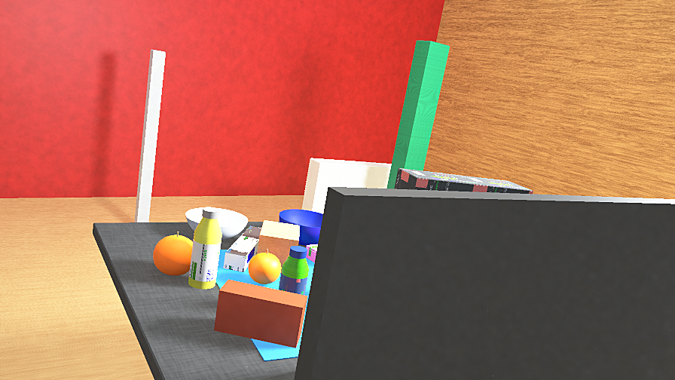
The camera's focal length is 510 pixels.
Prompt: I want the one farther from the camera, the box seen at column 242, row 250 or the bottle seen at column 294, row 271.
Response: The box

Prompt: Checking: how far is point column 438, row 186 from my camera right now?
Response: 0.683 m

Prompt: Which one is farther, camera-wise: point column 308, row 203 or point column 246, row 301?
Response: Point column 308, row 203

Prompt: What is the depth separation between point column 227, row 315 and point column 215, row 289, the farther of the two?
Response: 0.151 m

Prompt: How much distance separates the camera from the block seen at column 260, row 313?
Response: 0.788 m

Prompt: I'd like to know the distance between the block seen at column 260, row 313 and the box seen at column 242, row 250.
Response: 0.288 m

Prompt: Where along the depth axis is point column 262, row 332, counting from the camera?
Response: 0.794 m

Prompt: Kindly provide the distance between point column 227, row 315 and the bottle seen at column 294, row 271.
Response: 0.140 m

